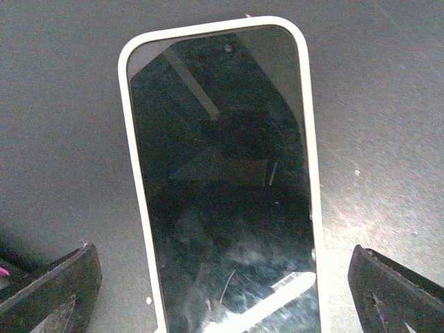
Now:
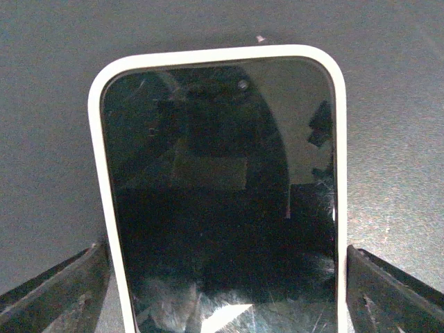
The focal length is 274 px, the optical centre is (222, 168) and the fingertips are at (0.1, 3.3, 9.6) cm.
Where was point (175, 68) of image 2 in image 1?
[181, 39]
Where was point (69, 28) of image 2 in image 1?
[107, 20]
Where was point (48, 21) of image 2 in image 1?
[93, 17]
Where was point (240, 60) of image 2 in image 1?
[226, 30]
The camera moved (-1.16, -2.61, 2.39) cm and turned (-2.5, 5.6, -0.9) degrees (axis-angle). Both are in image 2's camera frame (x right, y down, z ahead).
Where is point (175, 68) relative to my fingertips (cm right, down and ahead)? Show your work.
In image 1: (181, 39)
Lens distortion: small
Without the rotation = (181, 39) rotated by (2.5, -5.6, 0.9) degrees = (154, 20)
Disparity in y = 20 - 68 = -48 px
Pixels from centre = 20 - 168 = -148 px
Depth = (focal length · move down - pixels from centre · move ahead) / disparity = (274 · (-2.61) - (-148) · 2.39) / (-48) = (-715.14 - (-353.72)) / (-48) = -361.42 / (-48) = 7.5 cm
Right of the camera = (x - centre x) · depth / focal length = (175 - 222) · 7.5 / 274 = -1.3 cm
Down from the camera = (y - centre y) · depth / focal length = (68 - 168) · 7.5 / 274 = -2.7 cm
From the fingertips = (right, down, depth) - fingertips = (-1.3, -2.7, 7.5) - (0.1, 3.3, 9.6) = (-1.4, -6.0, -2.1) cm
Is that point where the fingertips would close? no
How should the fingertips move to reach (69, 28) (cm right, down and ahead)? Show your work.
In image 1: (107, 20)
Lens distortion: small
Without the rotation = (107, 20) rotated by (2.5, -5.6, 0.9) degrees = (73, -6)
Disparity in y = -6 - 28 = -34 px
Pixels from centre = -6 - 168 = -174 px
Depth = (focal length · move down - pixels from centre · move ahead) / disparity = (274 · (-2.61) - (-174) · 2.39) / (-34) = (-715.14 - (-415.86)) / (-34) = -299.28 / (-34) = 8.8 cm
Right of the camera = (x - centre x) · depth / focal length = (69 - 222) · 8.8 / 274 = -4.9 cm
Down from the camera = (y - centre y) · depth / focal length = (28 - 168) · 8.8 / 274 = -4.5 cm
From the fingertips = (right, down, depth) - fingertips = (-4.9, -4.5, 8.8) - (0.1, 3.3, 9.6) = (-5.0, -7.8, -0.8) cm
Is that point where the fingertips would close? no
